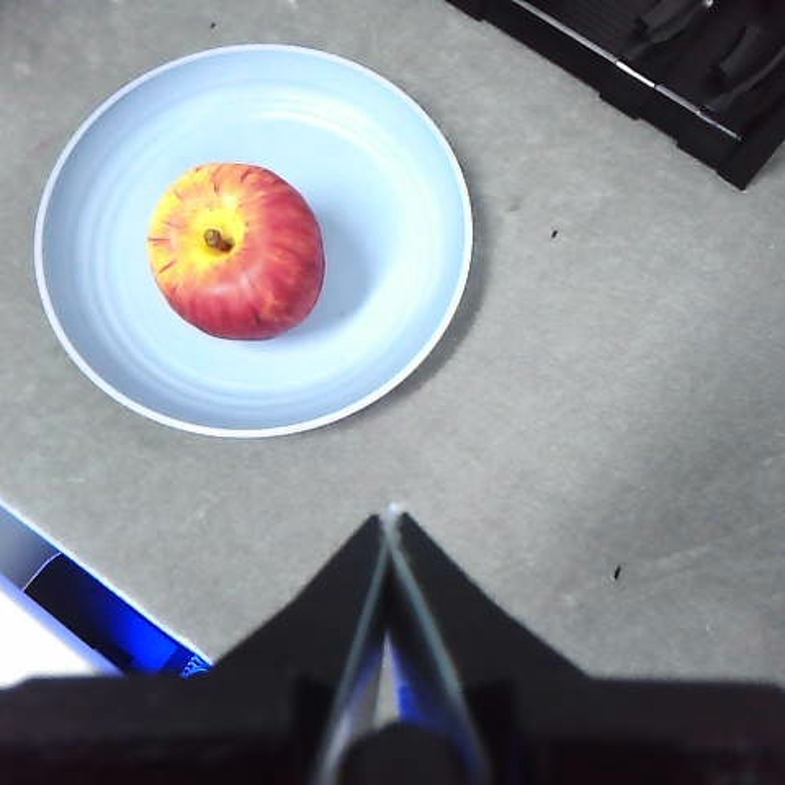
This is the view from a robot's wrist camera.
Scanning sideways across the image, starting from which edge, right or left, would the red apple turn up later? Right
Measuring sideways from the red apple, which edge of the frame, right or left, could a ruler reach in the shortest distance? Left
